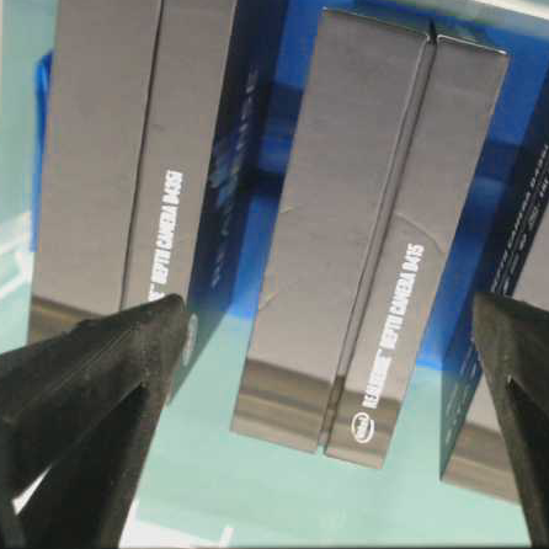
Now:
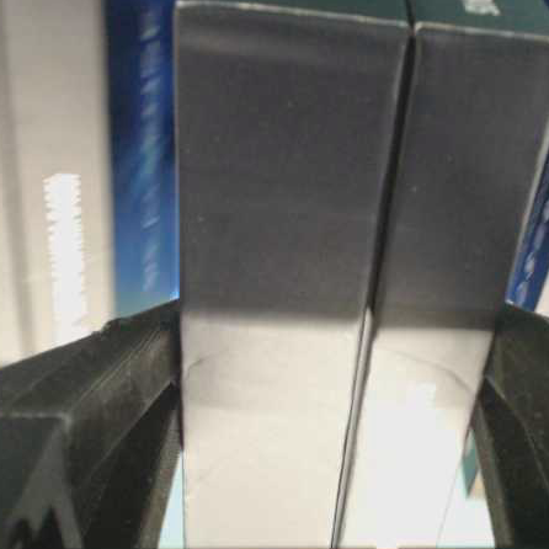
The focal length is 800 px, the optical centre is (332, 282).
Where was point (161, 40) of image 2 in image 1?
[253, 96]
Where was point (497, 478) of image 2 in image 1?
on the gripper
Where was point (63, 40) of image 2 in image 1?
[195, 76]
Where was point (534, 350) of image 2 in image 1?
on the gripper
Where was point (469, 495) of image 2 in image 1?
[446, 476]
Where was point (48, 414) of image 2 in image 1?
on the gripper
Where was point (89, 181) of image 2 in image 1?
[193, 177]
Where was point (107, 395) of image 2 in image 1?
on the gripper
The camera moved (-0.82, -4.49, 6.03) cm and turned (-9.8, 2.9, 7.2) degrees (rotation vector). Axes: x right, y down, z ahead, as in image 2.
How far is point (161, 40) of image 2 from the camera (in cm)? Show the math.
Same point in image 1: (253, 96)
Lens distortion: small
Corrected for the turn = (253, 96) rotated by (9.8, -2.9, -7.2) degrees = (173, -42)
Disparity in y = -42 - 40 = -82 px
Pixels from centre = -42 - 282 = -324 px
Depth = (focal length * move down - pixels from centre * move ahead) / disparity = (800 * (-4.49) - (-324) * 6.03) / (-82) = (-3592 - (-1953.72)) / (-82) = -1638.28 / (-82) = 20.0 cm
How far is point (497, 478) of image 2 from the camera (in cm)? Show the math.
Same point in image 1: it moves with the camera, so can't triangulate
Estimated depth ~ 12.8 cm
